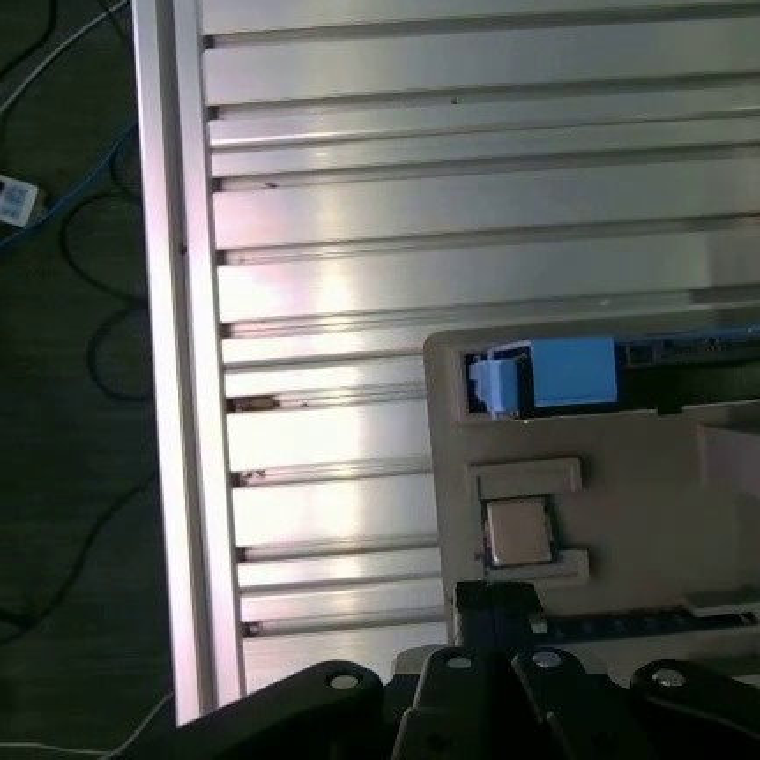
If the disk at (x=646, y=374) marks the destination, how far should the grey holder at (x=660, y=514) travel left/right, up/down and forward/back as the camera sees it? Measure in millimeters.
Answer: left 50 millimeters, then up 80 millimeters, then back 146 millimeters
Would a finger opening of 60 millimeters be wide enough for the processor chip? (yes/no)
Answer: yes
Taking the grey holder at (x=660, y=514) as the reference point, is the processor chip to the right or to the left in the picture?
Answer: left
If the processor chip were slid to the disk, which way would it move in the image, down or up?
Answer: up
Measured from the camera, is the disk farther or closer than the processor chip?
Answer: closer
